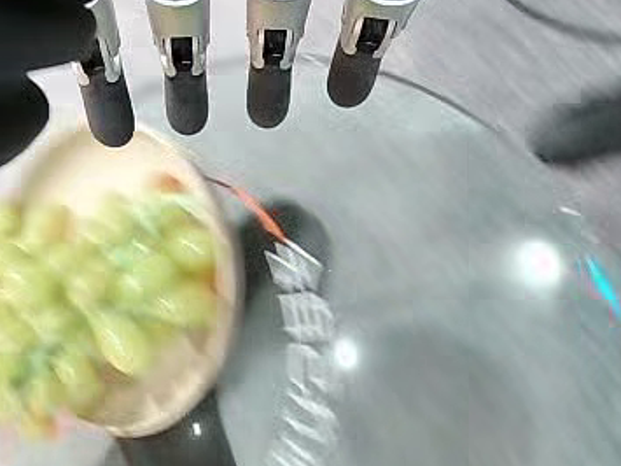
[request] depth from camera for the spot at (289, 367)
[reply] 35.0 cm
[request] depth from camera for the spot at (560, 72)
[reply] 67.1 cm
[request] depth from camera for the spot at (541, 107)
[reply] 67.6 cm
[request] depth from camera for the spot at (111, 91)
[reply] 17.5 cm
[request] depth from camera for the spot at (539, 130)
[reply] 67.6 cm
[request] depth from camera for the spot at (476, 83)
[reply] 69.4 cm
